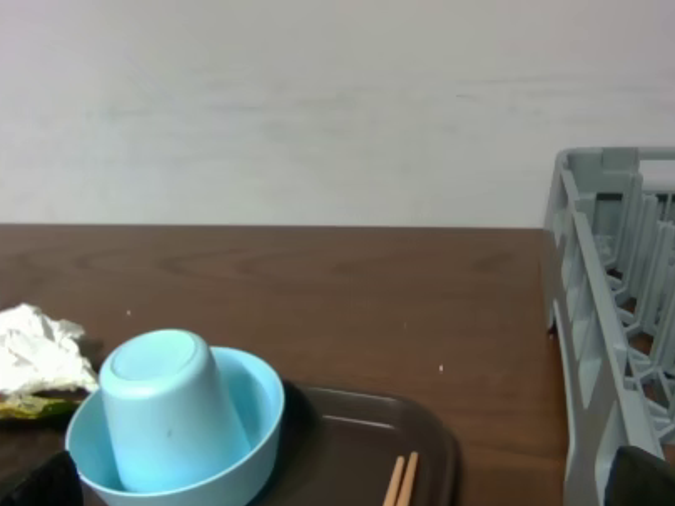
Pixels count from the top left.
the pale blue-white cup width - 6.0 centimetres.
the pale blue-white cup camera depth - 26.6 centimetres.
